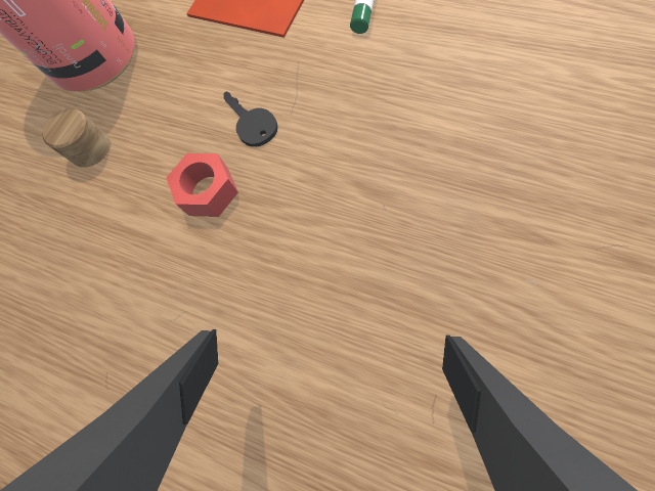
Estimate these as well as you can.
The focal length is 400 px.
I want to know how far the cylinder at (76, 137) is from the key at (253, 123). Use centimeters. Digits only.
10.3
I want to know how far the spot at (396, 50) is from the nut at (192, 176). Use centimeters. Digits only.
15.0
I want to know how far the spot at (549, 214) is from the spot at (167, 32). Use centimeters. Digits only.
28.0
I want to know how far the spot at (200, 280) is from the spot at (235, 35). Use centimeters. Digits only.
17.5
I want to know how far the spot at (523, 341) is from the spot at (16, 68). Use centimeters. Digits only.
38.4
